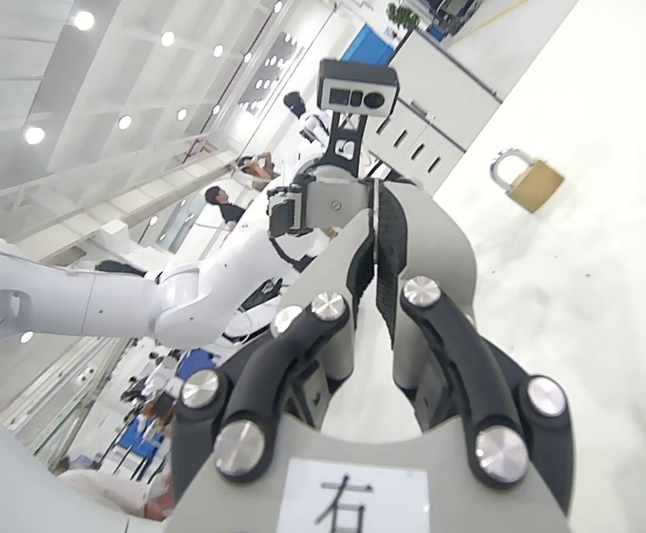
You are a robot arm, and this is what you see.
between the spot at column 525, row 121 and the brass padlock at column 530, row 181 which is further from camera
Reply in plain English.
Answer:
Measured from the camera, the farther of the spot at column 525, row 121 and the brass padlock at column 530, row 181 is the spot at column 525, row 121.
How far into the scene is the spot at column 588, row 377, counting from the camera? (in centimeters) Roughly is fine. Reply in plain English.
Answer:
Along the camera's viewing axis, the spot at column 588, row 377 is 20 cm out.
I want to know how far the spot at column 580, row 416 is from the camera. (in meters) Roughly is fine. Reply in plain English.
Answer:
Looking through the camera, the spot at column 580, row 416 is about 0.19 m away.
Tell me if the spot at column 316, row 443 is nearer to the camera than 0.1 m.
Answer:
Yes
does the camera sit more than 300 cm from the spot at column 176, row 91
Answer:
Yes
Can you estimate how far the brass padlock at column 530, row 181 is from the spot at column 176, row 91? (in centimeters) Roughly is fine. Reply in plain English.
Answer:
Taking depth into account, the spot at column 176, row 91 and the brass padlock at column 530, row 181 are 596 cm apart.
